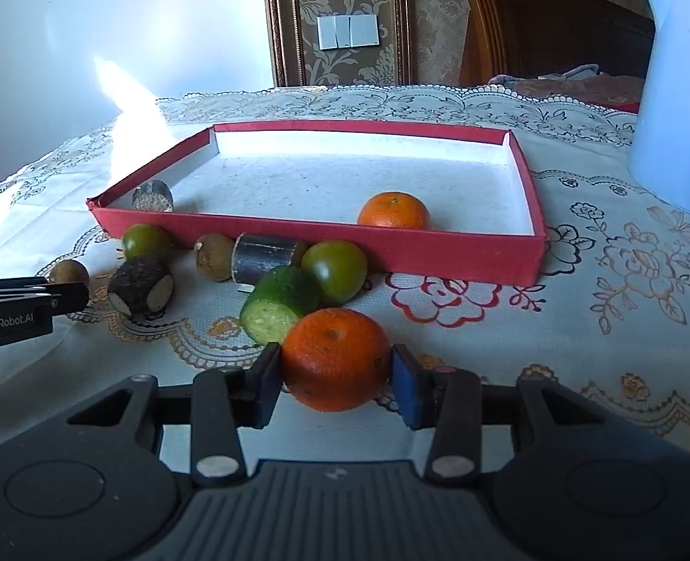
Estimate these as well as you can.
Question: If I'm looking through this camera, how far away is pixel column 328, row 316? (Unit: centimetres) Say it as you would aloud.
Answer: fourteen centimetres

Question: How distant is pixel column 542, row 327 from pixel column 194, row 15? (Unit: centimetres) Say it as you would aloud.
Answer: ninety-seven centimetres

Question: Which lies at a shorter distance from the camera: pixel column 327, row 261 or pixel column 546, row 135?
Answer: pixel column 327, row 261

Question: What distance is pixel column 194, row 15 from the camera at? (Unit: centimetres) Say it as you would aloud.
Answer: seventy-five centimetres

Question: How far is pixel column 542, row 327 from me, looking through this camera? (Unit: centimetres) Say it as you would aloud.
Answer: nineteen centimetres

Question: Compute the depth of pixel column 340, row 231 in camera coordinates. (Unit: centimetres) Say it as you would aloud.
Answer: twenty-one centimetres

